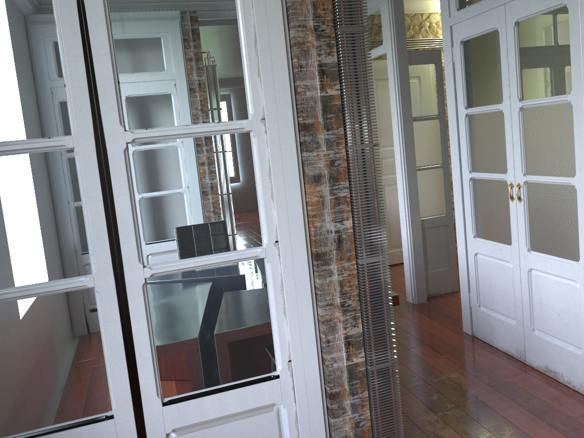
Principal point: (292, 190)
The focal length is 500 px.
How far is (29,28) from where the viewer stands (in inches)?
58.0

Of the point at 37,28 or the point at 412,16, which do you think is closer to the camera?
the point at 37,28

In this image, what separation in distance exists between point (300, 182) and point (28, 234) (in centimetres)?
86

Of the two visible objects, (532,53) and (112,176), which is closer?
(112,176)

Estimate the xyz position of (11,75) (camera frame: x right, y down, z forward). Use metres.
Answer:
(-0.82, -0.33, 1.47)

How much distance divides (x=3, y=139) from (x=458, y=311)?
12.0 feet

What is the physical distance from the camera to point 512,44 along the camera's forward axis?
2898 mm

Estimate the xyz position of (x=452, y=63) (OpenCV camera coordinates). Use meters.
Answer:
(1.09, -0.87, 3.44)

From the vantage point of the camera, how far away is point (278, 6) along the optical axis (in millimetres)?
1658

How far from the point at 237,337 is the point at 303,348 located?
23 centimetres

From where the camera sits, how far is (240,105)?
1.67m

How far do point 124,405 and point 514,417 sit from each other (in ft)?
6.60

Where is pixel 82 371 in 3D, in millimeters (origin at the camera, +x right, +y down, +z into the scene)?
(-656, 566, 1581)

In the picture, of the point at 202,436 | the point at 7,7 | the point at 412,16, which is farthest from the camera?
the point at 412,16

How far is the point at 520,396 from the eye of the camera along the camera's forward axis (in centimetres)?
279

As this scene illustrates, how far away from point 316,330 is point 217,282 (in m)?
0.40

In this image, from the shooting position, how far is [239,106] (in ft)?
5.48

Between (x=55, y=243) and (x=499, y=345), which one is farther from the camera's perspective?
(x=499, y=345)

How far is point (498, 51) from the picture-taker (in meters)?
3.04

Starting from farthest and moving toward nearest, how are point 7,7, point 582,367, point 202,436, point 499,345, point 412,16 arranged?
1. point 412,16
2. point 499,345
3. point 582,367
4. point 202,436
5. point 7,7

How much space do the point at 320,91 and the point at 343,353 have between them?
923 mm

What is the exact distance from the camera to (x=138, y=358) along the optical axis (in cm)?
161

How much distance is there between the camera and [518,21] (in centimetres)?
285
